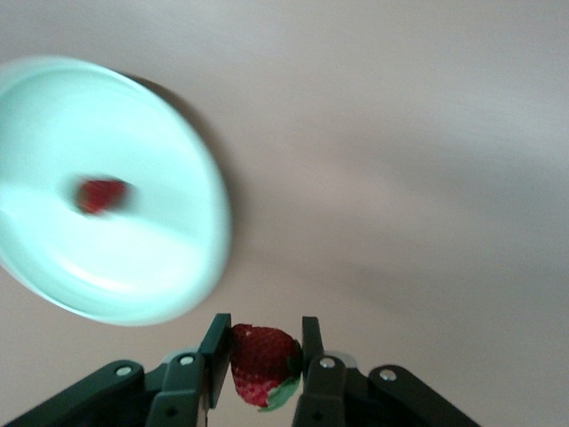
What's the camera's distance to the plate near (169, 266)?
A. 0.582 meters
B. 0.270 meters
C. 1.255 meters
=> B
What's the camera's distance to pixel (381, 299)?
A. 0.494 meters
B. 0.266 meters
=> B
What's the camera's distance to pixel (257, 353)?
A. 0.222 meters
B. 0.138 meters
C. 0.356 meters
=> B
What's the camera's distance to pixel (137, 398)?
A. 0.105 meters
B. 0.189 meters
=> A
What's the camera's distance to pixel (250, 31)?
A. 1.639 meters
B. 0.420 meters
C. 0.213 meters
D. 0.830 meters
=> C
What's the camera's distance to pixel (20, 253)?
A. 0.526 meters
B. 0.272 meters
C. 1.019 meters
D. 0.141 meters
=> B
